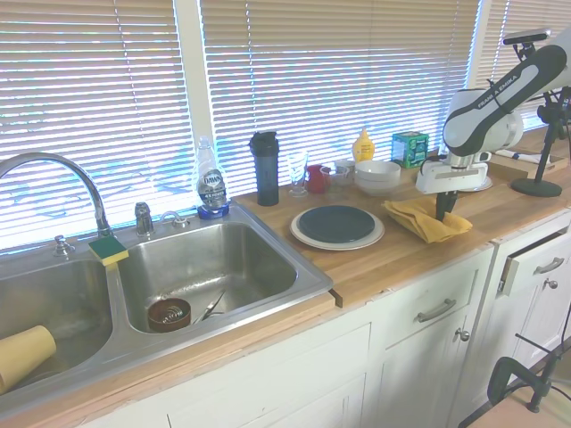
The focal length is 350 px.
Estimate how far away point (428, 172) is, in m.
0.883
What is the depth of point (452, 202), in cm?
95.9
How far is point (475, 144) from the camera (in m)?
0.731
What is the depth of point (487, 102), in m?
0.690
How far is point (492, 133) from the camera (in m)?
0.735
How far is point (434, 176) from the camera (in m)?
0.893
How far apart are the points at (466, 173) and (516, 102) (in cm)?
29.4
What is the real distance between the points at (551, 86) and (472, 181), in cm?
34.7
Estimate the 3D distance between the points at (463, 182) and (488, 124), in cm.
26.0
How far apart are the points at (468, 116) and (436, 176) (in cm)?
20.2
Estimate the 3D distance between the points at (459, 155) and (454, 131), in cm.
5.8
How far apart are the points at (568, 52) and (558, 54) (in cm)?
1.5
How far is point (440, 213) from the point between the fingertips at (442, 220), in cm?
2.8
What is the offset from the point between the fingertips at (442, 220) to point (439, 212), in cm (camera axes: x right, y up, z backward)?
-1.3, 2.2, 1.3
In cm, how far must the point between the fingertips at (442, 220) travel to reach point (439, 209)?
4.0
